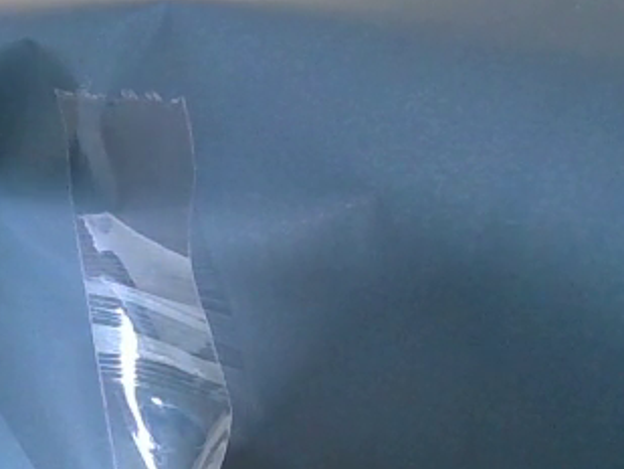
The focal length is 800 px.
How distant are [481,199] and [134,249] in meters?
0.037

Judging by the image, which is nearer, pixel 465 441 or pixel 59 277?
pixel 465 441

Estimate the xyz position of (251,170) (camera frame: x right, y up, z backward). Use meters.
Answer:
(-0.005, 0.006, -0.070)

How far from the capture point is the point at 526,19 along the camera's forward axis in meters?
0.066

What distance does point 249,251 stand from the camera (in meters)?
0.072

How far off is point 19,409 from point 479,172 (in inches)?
2.90

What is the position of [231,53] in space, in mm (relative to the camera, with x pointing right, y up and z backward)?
(-7, 16, -70)

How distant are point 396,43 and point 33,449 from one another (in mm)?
75

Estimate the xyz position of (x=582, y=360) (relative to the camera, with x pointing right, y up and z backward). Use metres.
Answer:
(0.018, -0.009, -0.057)

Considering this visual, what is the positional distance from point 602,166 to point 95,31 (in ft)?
0.157

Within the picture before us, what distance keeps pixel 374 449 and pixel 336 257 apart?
0.058 feet

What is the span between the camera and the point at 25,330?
95 mm

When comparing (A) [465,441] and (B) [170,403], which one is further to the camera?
(B) [170,403]

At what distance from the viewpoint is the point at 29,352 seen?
0.318 ft

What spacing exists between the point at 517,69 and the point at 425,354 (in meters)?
0.023

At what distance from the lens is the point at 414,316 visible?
0.211ft

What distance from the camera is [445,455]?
0.066 meters

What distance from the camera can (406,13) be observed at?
6.7cm

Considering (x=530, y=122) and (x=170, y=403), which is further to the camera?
(x=170, y=403)

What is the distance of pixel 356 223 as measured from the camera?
0.213 ft

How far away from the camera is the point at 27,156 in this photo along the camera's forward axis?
84mm
